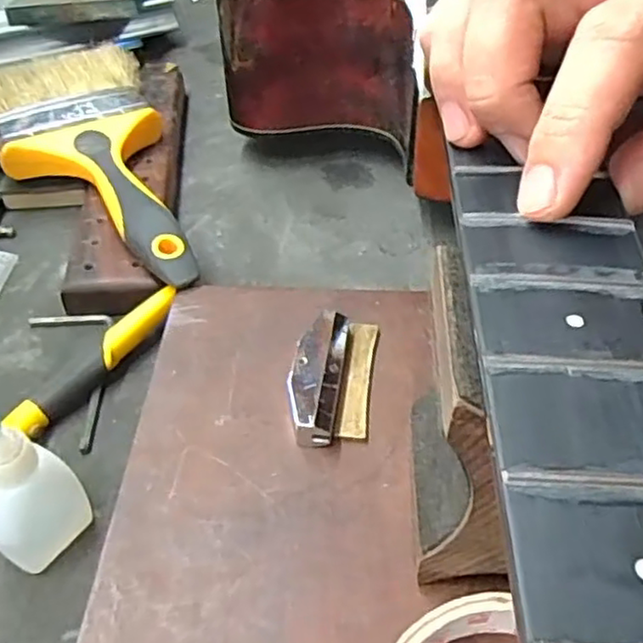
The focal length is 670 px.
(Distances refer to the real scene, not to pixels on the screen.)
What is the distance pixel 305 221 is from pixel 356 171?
63mm

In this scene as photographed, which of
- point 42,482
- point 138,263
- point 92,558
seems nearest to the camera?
point 42,482

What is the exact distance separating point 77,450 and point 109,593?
0.280 feet

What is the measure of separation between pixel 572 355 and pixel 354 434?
4.94 inches

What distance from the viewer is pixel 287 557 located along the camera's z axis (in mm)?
232

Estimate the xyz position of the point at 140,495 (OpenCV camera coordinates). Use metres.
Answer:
(-0.067, 0.064, 0.249)

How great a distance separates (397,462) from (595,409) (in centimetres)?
12.4

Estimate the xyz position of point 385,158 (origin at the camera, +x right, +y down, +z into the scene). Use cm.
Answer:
(4.3, -11.0, 45.3)

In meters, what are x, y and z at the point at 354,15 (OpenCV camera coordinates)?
(0.019, -0.177, 0.385)

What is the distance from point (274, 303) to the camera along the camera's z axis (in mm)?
326

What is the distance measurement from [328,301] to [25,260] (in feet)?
0.613

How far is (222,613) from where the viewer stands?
219mm

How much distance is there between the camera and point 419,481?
23.1cm

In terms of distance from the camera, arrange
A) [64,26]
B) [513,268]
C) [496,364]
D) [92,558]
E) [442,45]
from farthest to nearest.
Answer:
[64,26]
[92,558]
[442,45]
[513,268]
[496,364]

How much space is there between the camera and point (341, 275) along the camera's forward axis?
1.226 ft

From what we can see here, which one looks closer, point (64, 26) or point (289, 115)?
point (289, 115)

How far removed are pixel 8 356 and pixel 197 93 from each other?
0.961ft

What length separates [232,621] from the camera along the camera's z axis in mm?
218

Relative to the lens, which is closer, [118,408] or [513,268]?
[513,268]

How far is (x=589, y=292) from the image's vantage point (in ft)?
0.560

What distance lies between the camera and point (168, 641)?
0.213 metres

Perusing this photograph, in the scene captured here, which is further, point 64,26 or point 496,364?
point 64,26

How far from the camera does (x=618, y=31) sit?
17.4 cm
